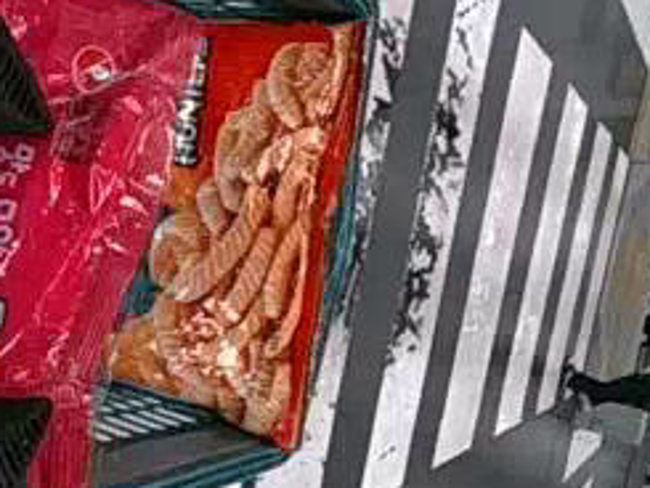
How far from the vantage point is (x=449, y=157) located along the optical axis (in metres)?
2.537

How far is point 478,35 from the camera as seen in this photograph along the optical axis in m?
2.570

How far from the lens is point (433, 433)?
9.658 feet

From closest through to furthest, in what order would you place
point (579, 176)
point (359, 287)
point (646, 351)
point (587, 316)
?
point (359, 287)
point (579, 176)
point (587, 316)
point (646, 351)

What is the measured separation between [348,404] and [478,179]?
50.28 inches

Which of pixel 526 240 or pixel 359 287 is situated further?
pixel 526 240

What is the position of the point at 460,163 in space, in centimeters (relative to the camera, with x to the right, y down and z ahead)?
(58.1, -35.2, 262.8)

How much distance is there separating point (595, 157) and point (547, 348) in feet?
4.854

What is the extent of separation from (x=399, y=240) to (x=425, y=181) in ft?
0.932

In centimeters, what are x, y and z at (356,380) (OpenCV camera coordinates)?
(11.6, 51.9, 219.4)

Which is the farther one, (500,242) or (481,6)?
(500,242)

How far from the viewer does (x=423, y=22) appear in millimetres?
2160

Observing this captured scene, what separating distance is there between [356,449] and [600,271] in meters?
4.030

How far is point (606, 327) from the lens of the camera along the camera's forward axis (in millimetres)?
6068

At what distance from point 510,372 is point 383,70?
99.06 inches

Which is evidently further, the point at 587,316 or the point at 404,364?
the point at 587,316

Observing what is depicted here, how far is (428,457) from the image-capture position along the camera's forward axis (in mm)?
2936

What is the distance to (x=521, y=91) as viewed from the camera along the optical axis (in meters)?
3.100

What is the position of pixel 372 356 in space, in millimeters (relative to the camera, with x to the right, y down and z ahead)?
(180, 441, 2269)

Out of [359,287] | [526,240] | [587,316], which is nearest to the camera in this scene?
[359,287]

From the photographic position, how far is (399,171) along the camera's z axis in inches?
86.69

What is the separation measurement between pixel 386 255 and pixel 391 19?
82.7 cm

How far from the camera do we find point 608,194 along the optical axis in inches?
207.04
